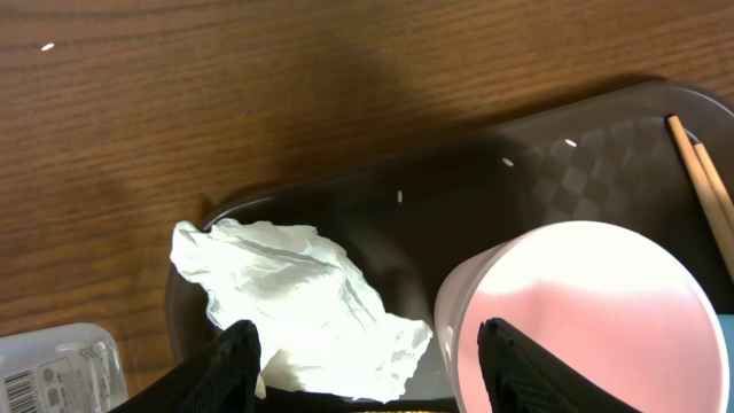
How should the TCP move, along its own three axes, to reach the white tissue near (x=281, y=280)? 3.7 centimetres left, 2.6 centimetres down, 5.8 centimetres forward
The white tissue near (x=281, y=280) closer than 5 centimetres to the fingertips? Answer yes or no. no
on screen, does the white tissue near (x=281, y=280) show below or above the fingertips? above
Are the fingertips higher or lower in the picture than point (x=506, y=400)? higher
